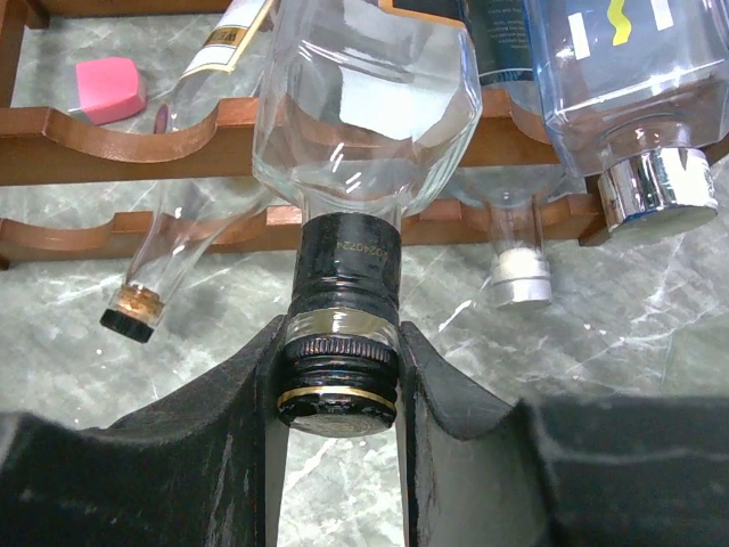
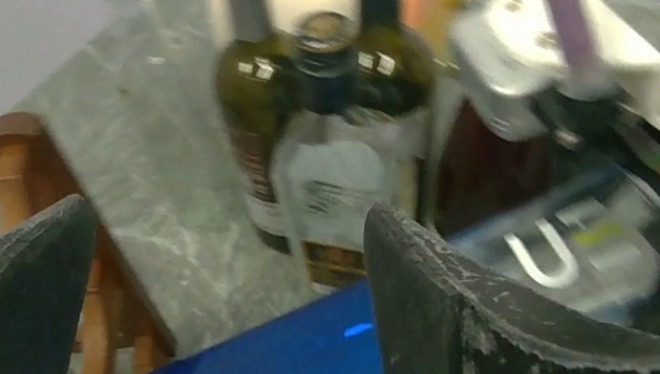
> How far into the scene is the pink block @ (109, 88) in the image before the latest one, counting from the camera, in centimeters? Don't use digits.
Thirty-six centimetres.
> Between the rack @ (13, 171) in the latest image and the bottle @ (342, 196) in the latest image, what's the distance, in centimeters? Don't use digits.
Eighteen centimetres.
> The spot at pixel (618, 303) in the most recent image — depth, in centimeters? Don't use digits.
Twenty-five centimetres.
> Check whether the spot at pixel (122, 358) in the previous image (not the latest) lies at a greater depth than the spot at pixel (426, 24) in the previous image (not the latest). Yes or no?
Yes.
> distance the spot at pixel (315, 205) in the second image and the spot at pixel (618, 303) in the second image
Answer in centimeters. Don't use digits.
Sixteen centimetres.
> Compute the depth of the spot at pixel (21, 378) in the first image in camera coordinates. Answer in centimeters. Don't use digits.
Thirty-two centimetres.
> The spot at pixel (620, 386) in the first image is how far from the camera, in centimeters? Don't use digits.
Thirty-two centimetres.
